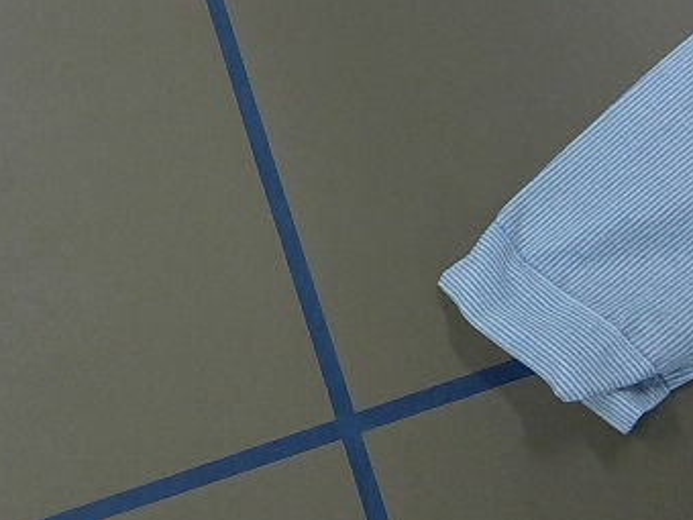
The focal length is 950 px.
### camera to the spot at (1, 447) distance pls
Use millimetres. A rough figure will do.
503

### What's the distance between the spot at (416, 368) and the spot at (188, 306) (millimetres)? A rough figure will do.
125

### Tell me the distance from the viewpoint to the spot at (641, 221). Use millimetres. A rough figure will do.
471

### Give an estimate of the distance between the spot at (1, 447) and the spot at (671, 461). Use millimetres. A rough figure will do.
337

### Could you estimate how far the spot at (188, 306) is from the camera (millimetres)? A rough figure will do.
503

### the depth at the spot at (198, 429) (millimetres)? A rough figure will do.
488

